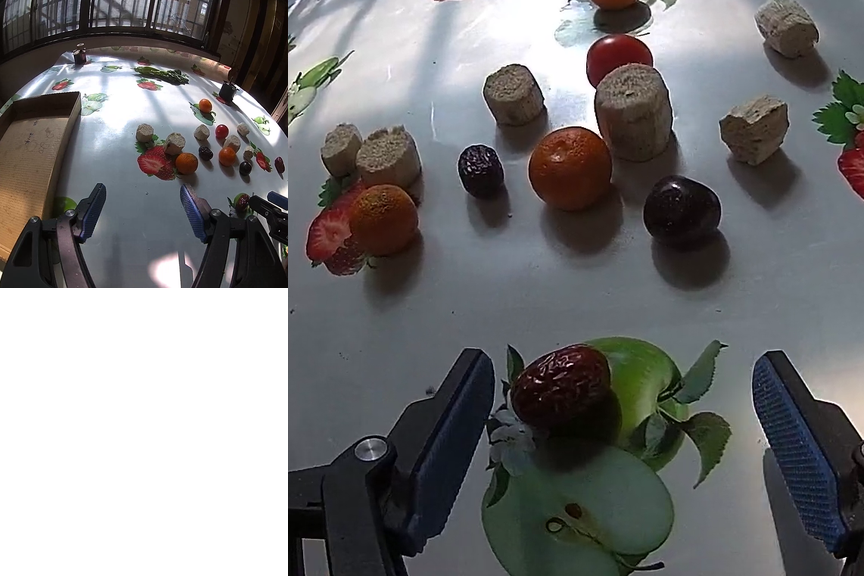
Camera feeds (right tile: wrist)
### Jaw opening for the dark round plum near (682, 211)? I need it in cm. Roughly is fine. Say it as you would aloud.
three centimetres

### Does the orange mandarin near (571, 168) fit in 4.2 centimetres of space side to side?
yes

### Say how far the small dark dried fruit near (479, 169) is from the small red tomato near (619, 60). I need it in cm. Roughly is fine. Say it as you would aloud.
eight centimetres

